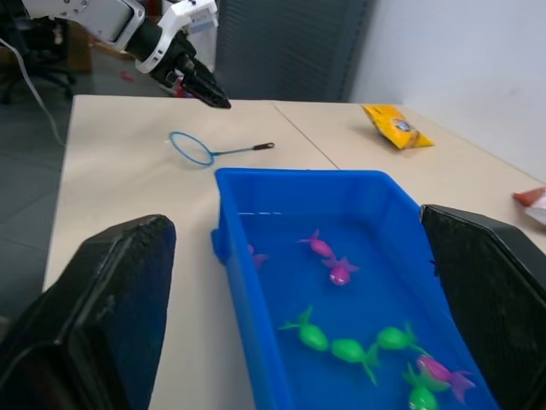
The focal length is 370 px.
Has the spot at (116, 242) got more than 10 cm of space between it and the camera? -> Nope.
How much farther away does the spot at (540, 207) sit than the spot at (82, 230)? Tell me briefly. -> 13.3 cm farther.
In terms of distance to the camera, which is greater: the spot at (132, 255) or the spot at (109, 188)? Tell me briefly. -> The spot at (109, 188) is farther.
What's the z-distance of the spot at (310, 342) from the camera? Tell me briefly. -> I'd estimate 27.7 cm.
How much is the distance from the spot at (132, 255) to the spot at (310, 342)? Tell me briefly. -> I get 23.3 cm.
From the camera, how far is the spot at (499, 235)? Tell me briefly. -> It's about 6.9 cm away.
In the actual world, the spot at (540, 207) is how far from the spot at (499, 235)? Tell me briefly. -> About 56.0 cm, straight-line.
